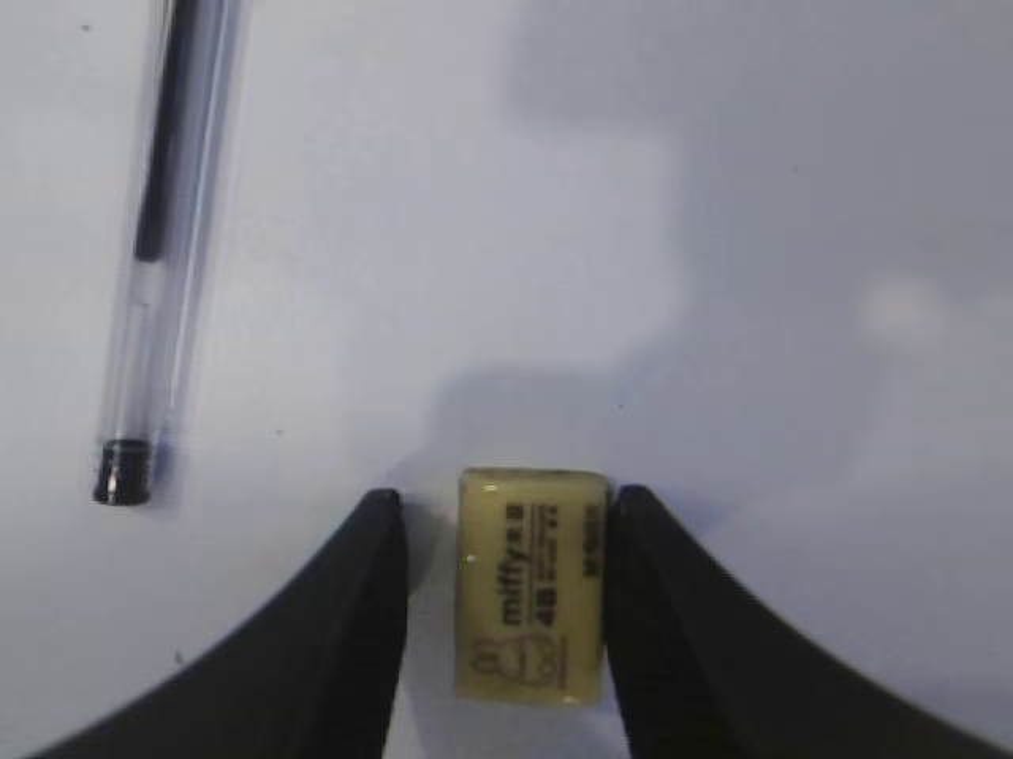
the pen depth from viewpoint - 0.12m.
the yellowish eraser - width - 0.02m.
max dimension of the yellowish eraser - 0.03m.
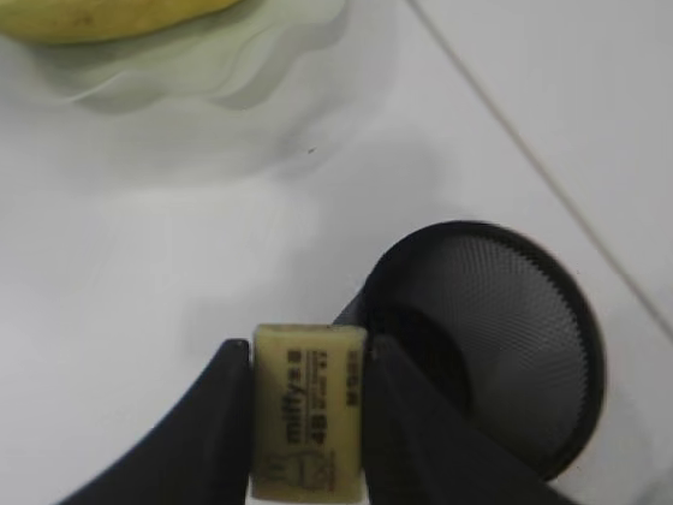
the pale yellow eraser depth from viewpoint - 0.11m.
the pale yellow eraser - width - 0.02m.
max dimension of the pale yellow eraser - 0.03m.
